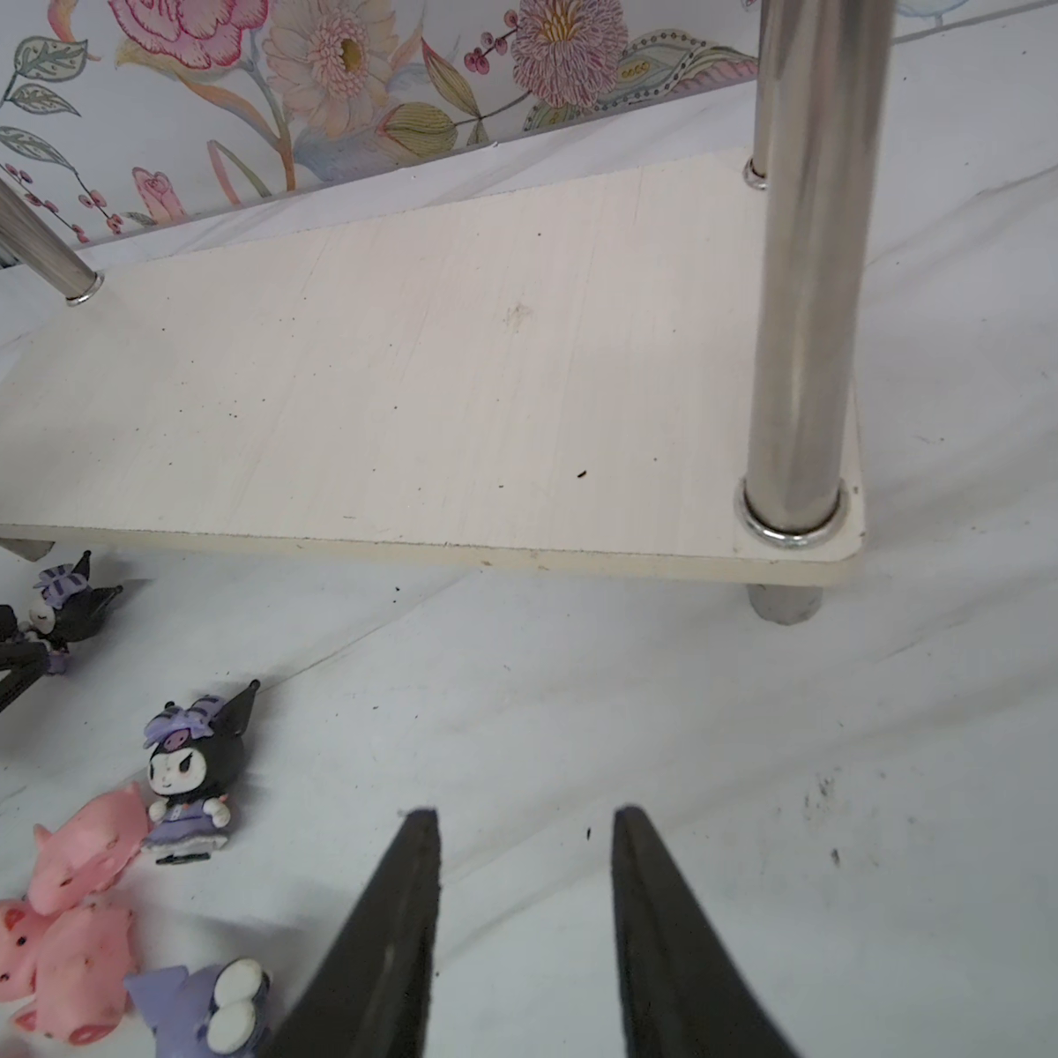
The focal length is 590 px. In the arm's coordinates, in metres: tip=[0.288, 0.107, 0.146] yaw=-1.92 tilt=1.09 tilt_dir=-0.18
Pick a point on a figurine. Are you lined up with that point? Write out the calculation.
Figurine: at (197, 743)
Where the gripper would land, going straight down: (635, 883)
Offset right in the image ≈ -0.175 m
Offset up in the image ≈ 0.050 m
Image right, in the arm's axes = (cos(yaw), sin(yaw)) = (cos(-1.92), sin(-1.92)) = (-0.342, -0.940)
Image up, in the arm's axes = (-sin(yaw), cos(yaw)) = (0.940, -0.342)
Move = offset right × image right + offset up × image up = -0.175 × (-0.342, -0.940) + 0.050 × (0.940, -0.342) = (0.107, 0.147) m
Goal = tip + move = (0.288, 0.107) + (0.107, 0.147) = (0.395, 0.254) m
Length of the move = √(0.107² + 0.147²) = 0.182 m
Lined up (within 0.02 m)? 0.182 ≥ 0.02, so no
